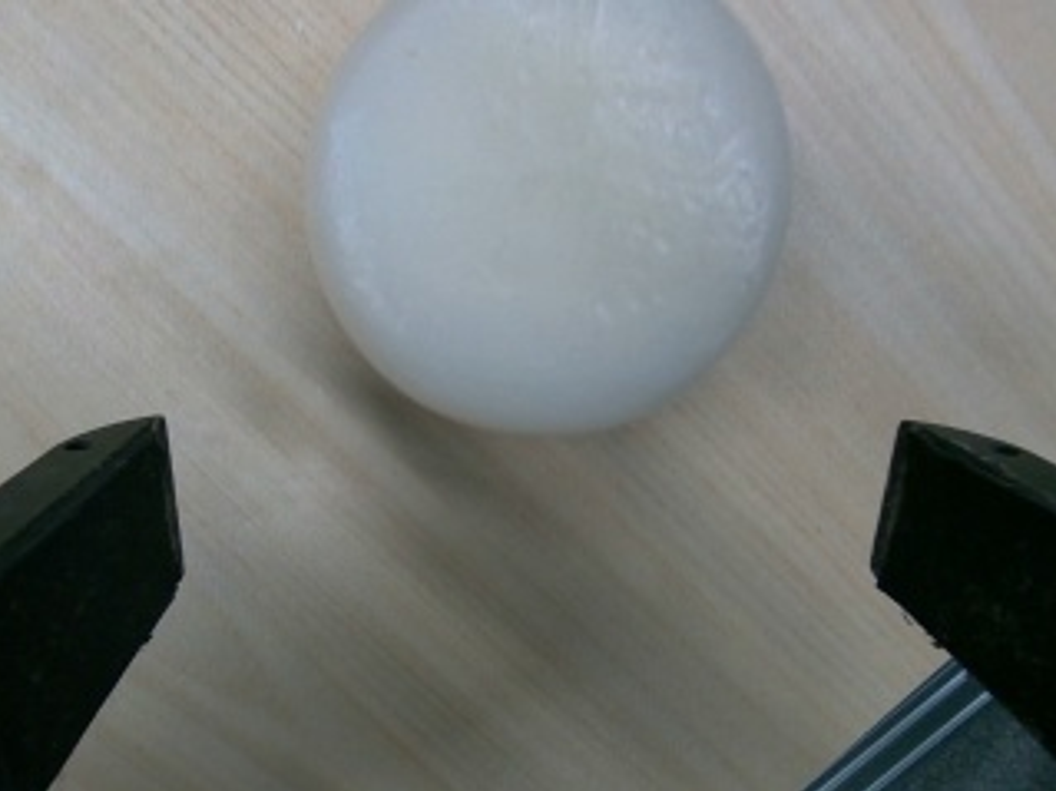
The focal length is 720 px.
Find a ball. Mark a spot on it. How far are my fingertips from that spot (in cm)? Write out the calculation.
Where the fingertips would meet: at (519, 438), depth ≈ 11.2 cm
Ball: at (551, 206), depth ≈ 9.1 cm
Forward = object depth - fingertip depth = 9.1 - 11.2 = -2.1 cm
Right of the fingertips ≈ 0.2 cm
Down from the fingertips ≈ -3.0 cm
Straight-line distance = sqrt(forward^2 + right^2 + down^2) = sqrt((-2.1)^2 + 0.2^2 + (-3.0)^2) = 3.7 cm
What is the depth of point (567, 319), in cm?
9.3
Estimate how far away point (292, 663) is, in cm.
14.5
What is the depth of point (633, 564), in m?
0.14
